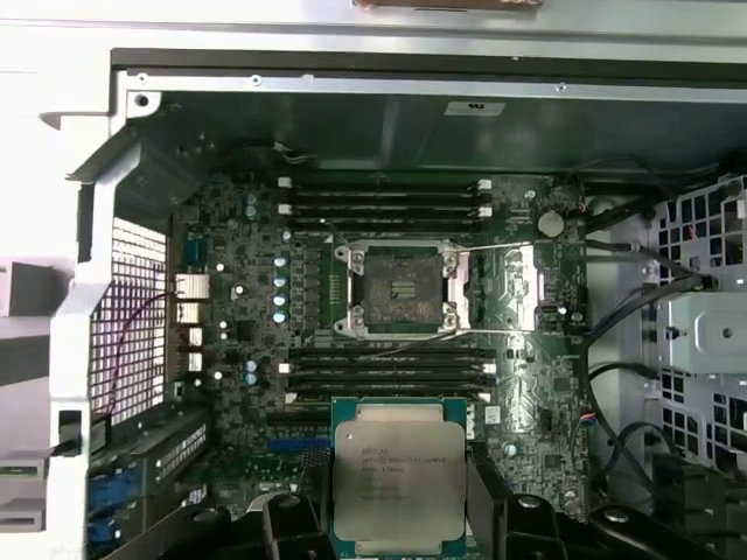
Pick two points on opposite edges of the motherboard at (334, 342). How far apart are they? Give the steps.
Actual size ≈ 29.5 cm
Edge pixels: (180, 341), (577, 345)
Apparent size = √((577 − 180)² + (345 − 341)²) = 397 px
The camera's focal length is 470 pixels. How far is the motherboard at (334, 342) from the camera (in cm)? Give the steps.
Distance = focal length × actual size ÷ apparent size = 470 × 29.5 ÷ 397 = 34.9 cm
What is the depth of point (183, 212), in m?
0.32
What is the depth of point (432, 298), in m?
0.35
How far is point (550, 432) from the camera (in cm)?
35.1
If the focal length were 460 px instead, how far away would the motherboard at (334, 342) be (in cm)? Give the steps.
Distance = focal length × actual size ÷ apparent size = 460 × 29.5 ÷ 397 = 34.2 cm
